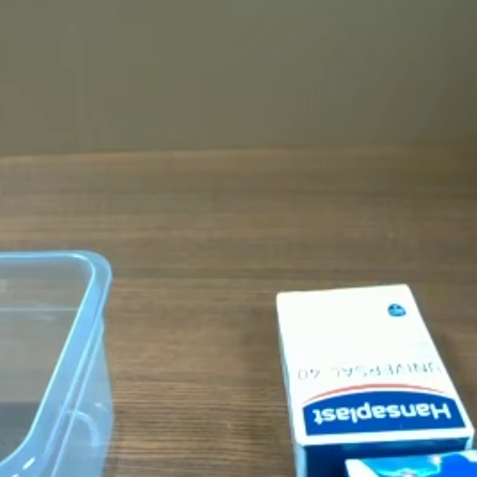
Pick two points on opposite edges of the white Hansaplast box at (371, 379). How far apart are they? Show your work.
Actual size ≈ 8.0 cm
Edges: (286, 390), (445, 371)
Apparent size = √((445 - 286)² + (390 - 371)²) = 160 px
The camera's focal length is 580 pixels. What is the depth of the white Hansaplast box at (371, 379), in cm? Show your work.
Distance = focal length × actual size / apparent size = 580 × 8.0 / 160 = 29.0 cm
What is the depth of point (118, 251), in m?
0.47
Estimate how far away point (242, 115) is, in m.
0.62
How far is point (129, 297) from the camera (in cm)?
41.8
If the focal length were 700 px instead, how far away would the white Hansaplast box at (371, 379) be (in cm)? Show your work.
Distance = focal length × actual size / apparent size = 700 × 8.0 / 160 = 35.0 cm
